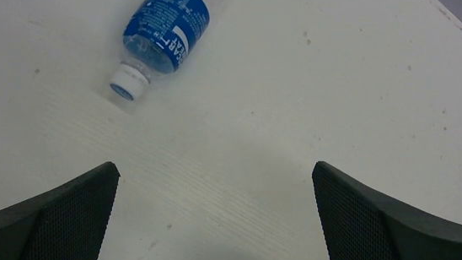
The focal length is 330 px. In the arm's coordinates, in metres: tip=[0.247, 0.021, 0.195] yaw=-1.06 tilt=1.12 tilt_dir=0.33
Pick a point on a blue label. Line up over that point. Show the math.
Blue label: at (171, 18)
Where the gripper would land: (149, 202)
Offset right in the picture ≈ -0.001 m
Offset up in the picture ≈ 0.159 m
Picture right, in the arm's axes = (cos(yaw), sin(yaw)) = (cos(-1.06), sin(-1.06)) = (0.489, -0.872)
Picture up, in the arm's axes = (-sin(yaw), cos(yaw)) = (0.872, 0.489)
Move = offset right × picture right + offset up × picture up = -0.001 × (0.489, -0.872) + 0.159 × (0.872, 0.489) = (0.138, 0.079) m
New position = tip + move = (0.247, 0.021) + (0.138, 0.079) = (0.385, 0.100) m
Distance to move = √(0.138² + 0.079²) = 0.159 m
Lined up before moving (within 0.02 m)? 0.159 ≥ 0.02, so no
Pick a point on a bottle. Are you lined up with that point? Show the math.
Bottle: at (162, 32)
Where the gripper would land: (149, 202)
Offset right in the picture ≈ -0.008 m, after correcting for the viewing angle (in raw pixels, the point is right of the landing spot)
Offset up in the picture ≈ 0.143 m
Picture right, in the arm's axes = (cos(yaw), sin(yaw)) = (cos(-1.06), sin(-1.06)) = (0.489, -0.872)
Picture up, in the arm's axes = (-sin(yaw), cos(yaw)) = (0.872, 0.489)
Move = offset right × picture right + offset up × picture up = -0.008 × (0.489, -0.872) + 0.143 × (0.872, 0.489) = (0.121, 0.077) m
New position = tip + move = (0.247, 0.021) + (0.121, 0.077) = (0.368, 0.098) m
Distance to move = √(0.121² + 0.077²) = 0.143 m
Lined up (within 0.02 m)? 0.143 ≥ 0.02, so no
